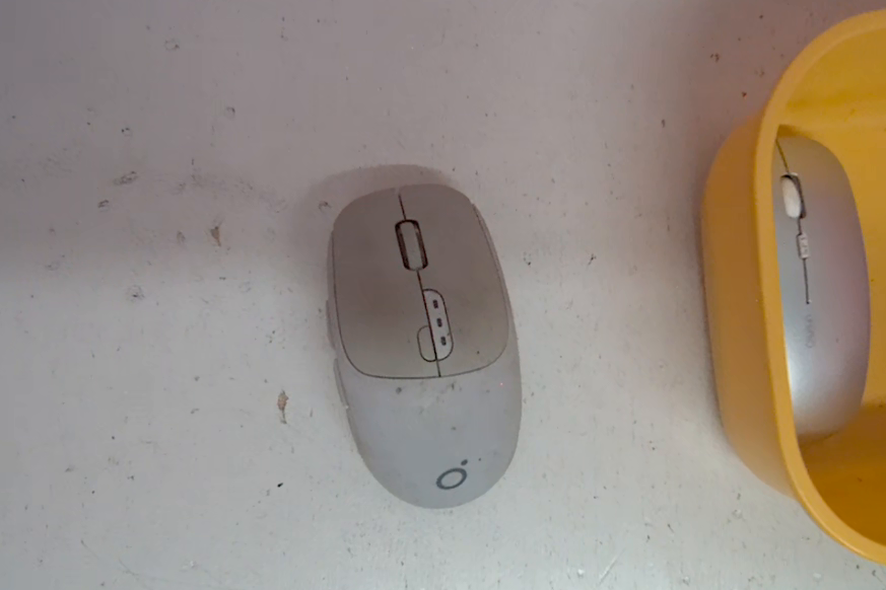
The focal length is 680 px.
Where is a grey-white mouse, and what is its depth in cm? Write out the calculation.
Position in the image: (420, 305)
Opposite edges: (397, 188), (452, 504)
Apparent size = √((452 − 397)² + (504 − 188)²) = 321 px
Real size ≈ 10.7 cm
Depth = focal length × real size ÷ apparent size = 680 × 10.7 ÷ 321 = 22.7 cm
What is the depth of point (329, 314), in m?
0.230
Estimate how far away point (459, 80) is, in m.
0.258
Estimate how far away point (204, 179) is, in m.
0.246
